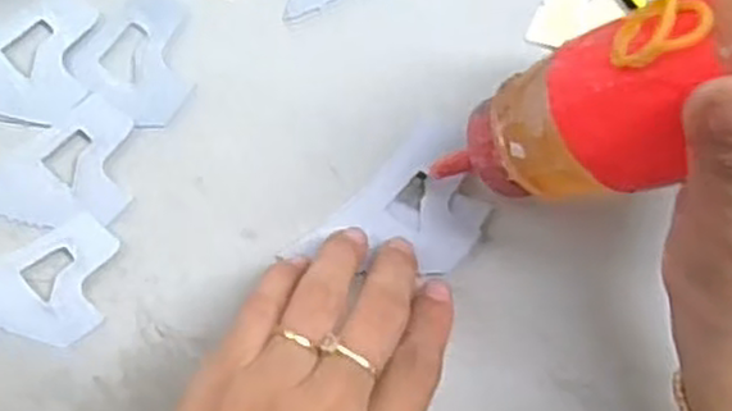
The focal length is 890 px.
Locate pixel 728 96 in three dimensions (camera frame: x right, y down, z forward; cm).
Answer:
(8.1, -2.6, 22.4)

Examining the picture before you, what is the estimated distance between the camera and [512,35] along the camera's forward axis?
362 millimetres

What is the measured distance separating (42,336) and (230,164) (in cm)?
10.1

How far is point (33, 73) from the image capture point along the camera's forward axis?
1.071 ft

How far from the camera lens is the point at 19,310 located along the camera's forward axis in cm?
33.6

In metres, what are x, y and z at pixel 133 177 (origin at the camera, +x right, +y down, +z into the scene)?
(-0.092, -0.011, 0.341)

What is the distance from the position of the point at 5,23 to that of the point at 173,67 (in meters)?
0.068

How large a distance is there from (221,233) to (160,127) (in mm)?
49

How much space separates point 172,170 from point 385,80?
9.2 cm

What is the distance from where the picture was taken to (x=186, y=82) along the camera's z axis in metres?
0.341

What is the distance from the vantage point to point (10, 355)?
340 mm

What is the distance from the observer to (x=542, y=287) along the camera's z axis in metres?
0.383

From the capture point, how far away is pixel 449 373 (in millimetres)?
378

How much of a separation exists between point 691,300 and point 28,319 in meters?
0.233

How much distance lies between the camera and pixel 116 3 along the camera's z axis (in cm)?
33.0

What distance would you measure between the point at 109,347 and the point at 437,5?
0.189 metres

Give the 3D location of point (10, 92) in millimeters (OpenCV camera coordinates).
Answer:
(-139, -44, 326)

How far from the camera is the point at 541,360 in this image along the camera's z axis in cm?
38.8
